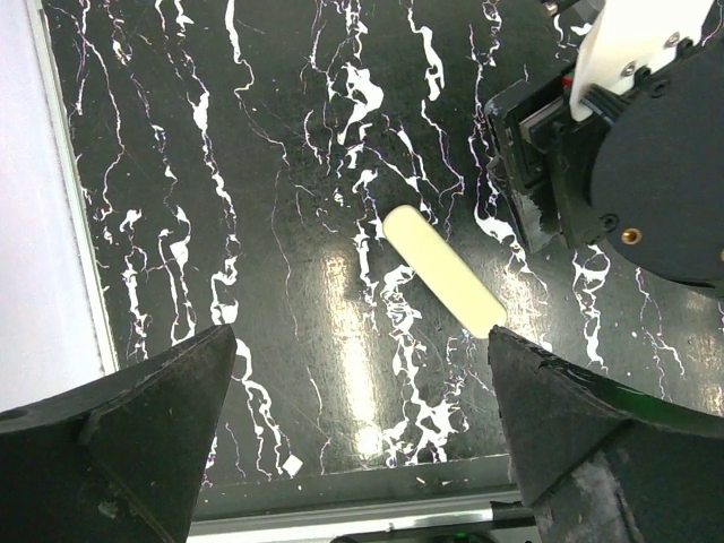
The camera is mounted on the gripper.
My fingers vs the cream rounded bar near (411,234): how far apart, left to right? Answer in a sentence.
The side offset from the fingertips to the cream rounded bar works out to 32mm to the right.
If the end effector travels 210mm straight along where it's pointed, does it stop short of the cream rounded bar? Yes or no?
No
